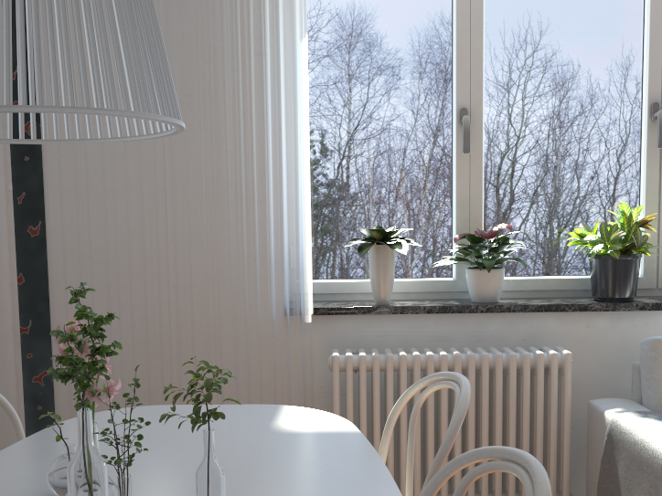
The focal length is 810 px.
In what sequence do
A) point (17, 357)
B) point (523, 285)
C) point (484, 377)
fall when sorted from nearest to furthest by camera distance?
1. point (484, 377)
2. point (17, 357)
3. point (523, 285)

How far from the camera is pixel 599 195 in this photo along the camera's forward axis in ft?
11.2

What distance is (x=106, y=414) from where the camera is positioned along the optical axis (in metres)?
2.09

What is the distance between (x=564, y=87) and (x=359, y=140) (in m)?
0.85

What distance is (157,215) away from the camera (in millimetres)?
3075

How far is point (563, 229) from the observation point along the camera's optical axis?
3425 millimetres

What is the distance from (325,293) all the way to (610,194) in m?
1.23

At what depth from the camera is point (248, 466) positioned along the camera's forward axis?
64.4 inches

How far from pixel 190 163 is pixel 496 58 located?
132cm

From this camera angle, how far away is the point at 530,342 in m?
3.18

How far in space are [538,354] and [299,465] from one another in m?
1.55

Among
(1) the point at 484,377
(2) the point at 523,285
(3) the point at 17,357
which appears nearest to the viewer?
(1) the point at 484,377

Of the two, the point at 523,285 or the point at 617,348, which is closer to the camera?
the point at 617,348

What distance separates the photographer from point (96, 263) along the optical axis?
309cm

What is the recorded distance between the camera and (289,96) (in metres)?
3.06

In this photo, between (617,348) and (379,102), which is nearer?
(617,348)

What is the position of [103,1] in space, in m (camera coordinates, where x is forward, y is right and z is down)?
(3.06, -0.85, -0.92)

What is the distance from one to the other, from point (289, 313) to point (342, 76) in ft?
3.36

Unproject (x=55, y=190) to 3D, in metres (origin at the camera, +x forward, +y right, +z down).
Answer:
(3.09, -1.06, -0.22)

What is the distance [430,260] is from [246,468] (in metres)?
1.94

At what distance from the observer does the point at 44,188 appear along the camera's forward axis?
10.2 ft

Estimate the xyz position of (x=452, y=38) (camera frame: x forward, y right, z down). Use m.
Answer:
(3.40, 0.49, -0.85)
